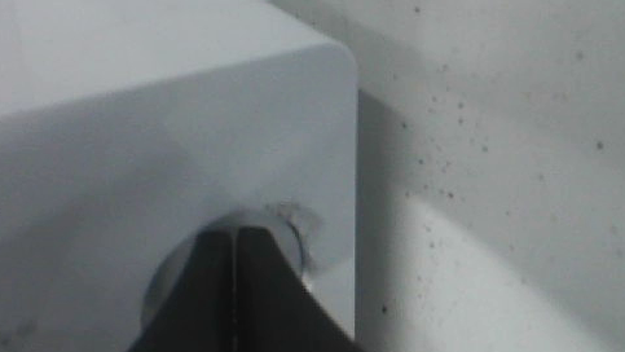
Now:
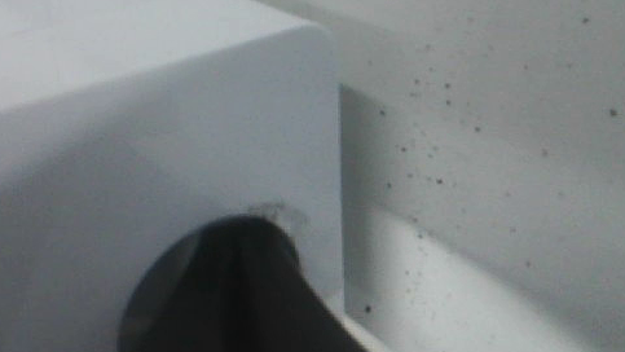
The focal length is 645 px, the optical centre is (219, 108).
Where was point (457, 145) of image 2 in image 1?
[466, 162]
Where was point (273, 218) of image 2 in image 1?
[289, 217]
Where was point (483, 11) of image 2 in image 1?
[493, 37]
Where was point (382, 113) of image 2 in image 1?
[403, 125]
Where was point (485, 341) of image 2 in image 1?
[484, 349]
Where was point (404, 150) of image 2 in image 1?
[421, 162]
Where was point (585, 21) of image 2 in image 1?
[580, 56]
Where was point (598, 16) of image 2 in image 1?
[591, 53]
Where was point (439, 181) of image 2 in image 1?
[450, 195]
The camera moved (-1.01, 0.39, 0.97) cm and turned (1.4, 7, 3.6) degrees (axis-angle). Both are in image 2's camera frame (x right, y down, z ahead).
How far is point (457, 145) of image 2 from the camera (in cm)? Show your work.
In image 1: (466, 162)
Lens distortion: small
Without the rotation = (466, 162) rotated by (-1.4, -7, -3.6) degrees = (383, 163)
Disparity in x = 383 - 457 = -74 px
Pixels from centre = 383 - 219 = 164 px
Depth = (focal length × move right - pixels from centre × move ahead) / disparity = (645 × (-1.01) - 164 × 0.97) / (-74) = (-651.45 - 159.08) / (-74) = -810.53 / (-74) = 11.0 cm
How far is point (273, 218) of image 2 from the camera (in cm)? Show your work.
In image 1: (289, 217)
Lens distortion: small
Without the rotation = (289, 217) rotated by (-1.4, -7, -3.6) degrees = (217, 230)
Disparity in x = 217 - 273 = -56 px
Pixels from centre = 217 - 219 = -2 px
Depth = (focal length × move right - pixels from centre × move ahead) / disparity = (645 × (-1.01) - (-2) × 0.97) / (-56) = (-651.45 - (-1.94)) / (-56) = -649.51 / (-56) = 11.6 cm
